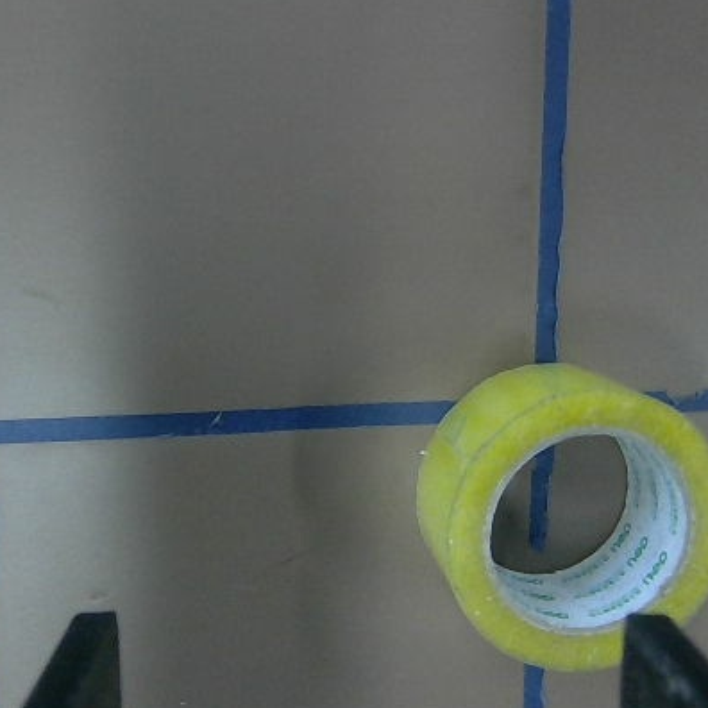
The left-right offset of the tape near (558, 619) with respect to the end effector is 88 mm right.
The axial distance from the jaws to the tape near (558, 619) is 160 mm.
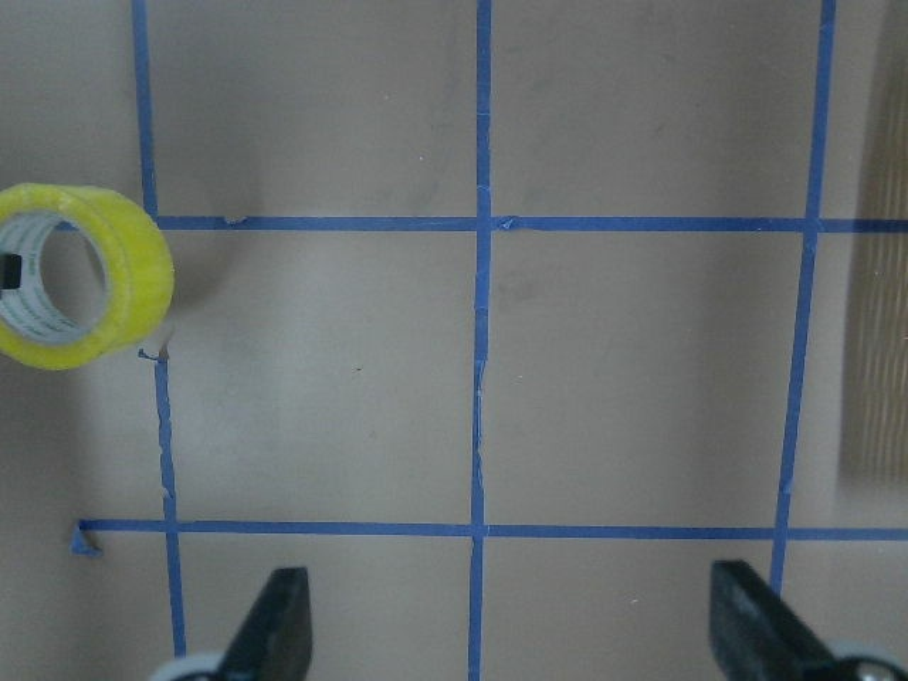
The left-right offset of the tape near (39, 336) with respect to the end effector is 271 mm left.
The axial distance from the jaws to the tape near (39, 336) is 251 mm.
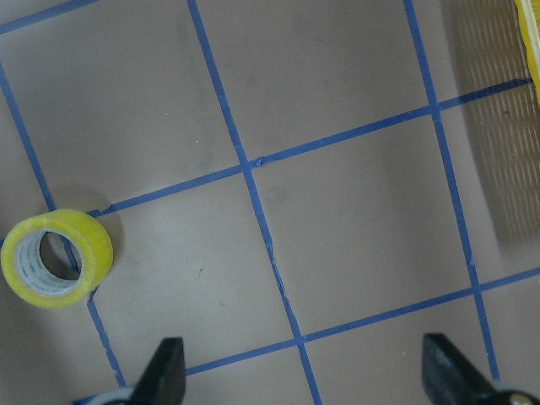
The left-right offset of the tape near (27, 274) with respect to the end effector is 305 mm left.
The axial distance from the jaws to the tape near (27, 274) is 301 mm.
